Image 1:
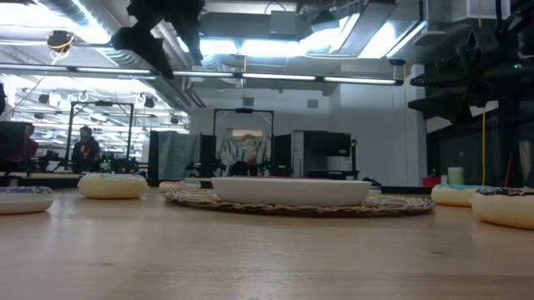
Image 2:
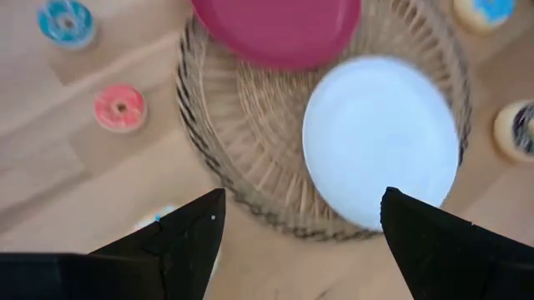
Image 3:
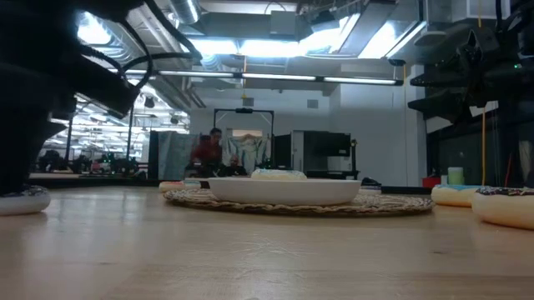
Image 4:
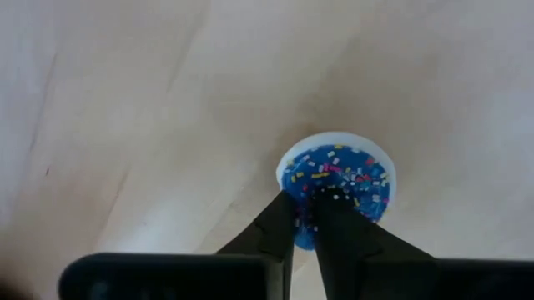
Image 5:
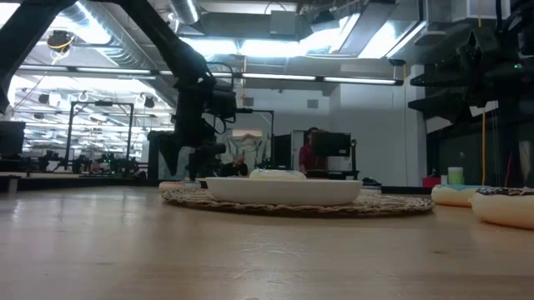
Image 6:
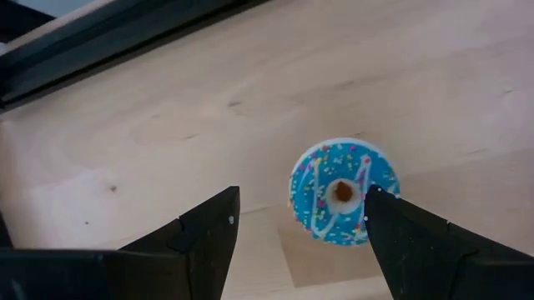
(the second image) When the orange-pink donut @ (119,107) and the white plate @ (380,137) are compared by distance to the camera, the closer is the orange-pink donut.
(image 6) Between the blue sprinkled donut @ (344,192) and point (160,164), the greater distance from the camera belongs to point (160,164).
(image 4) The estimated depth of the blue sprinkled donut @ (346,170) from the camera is 0.095 meters.
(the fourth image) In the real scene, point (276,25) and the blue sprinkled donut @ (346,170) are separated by 0.056 meters, point to point.
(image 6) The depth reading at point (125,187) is 0.154 meters.
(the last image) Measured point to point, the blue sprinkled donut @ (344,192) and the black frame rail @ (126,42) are 0.128 meters apart.
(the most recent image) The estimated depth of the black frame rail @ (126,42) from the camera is 0.135 meters.
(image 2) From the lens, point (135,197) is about 0.267 meters away.
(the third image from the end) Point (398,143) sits 0.105 meters from the camera.
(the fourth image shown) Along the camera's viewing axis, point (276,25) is 0.093 meters out.
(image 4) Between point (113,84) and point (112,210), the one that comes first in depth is point (113,84).
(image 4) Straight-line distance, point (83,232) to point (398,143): 0.160 meters.
